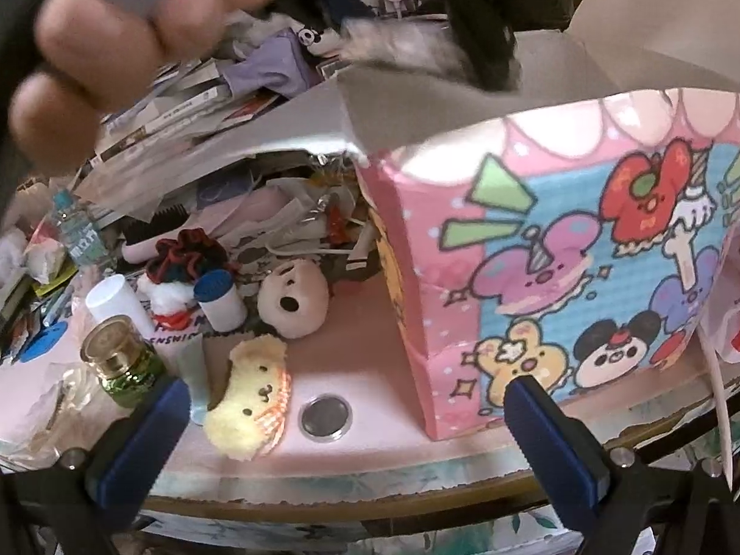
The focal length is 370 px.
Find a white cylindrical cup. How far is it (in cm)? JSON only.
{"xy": [214, 291], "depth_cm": 23.6}
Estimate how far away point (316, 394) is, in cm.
19.5
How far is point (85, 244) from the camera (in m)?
0.365
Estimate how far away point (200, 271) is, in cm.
26.2
